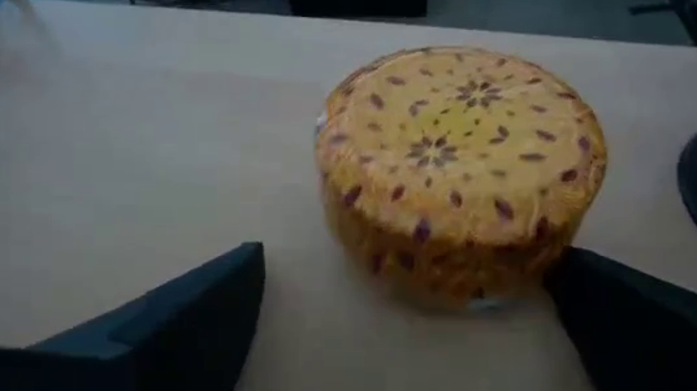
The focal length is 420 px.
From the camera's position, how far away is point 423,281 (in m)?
0.08

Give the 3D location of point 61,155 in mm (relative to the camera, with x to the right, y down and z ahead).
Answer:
(-92, -13, 138)

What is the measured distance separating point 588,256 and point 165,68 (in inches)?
6.19

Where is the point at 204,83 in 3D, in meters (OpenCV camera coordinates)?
(-0.053, -0.041, 0.157)

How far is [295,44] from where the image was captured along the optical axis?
170mm

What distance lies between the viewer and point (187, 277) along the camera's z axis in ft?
0.27

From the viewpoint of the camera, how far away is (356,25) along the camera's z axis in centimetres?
17.7

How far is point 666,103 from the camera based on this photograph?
0.438 ft

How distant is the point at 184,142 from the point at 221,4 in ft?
6.71

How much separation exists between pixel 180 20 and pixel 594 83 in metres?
0.17

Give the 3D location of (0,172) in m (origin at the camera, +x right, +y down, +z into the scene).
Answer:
(-0.109, -0.007, 0.136)

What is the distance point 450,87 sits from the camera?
88 mm

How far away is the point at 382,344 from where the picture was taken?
0.305ft

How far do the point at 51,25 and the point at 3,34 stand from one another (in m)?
0.02

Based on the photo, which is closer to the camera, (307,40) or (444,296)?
(444,296)

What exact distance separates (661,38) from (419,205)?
6.861 feet

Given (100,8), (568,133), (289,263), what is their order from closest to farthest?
(568,133)
(289,263)
(100,8)

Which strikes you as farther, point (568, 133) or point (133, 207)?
point (133, 207)

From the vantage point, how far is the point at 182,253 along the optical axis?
112 millimetres

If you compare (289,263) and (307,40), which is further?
(307,40)

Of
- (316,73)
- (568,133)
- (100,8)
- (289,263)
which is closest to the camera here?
(568,133)

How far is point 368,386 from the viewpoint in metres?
0.09

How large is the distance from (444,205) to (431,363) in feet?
0.13
